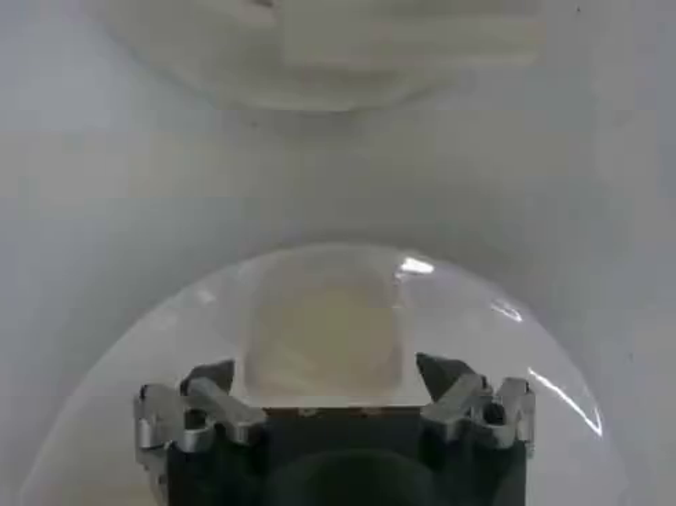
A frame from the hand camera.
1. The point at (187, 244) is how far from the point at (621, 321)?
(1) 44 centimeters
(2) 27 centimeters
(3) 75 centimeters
2
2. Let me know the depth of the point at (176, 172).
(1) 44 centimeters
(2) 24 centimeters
2
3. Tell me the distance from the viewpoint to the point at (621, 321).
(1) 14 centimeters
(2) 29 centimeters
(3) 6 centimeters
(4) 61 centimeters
2
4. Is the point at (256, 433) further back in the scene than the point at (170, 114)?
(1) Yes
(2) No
2
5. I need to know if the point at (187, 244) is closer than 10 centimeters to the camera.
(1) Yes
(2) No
2
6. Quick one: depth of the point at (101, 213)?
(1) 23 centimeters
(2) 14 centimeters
1
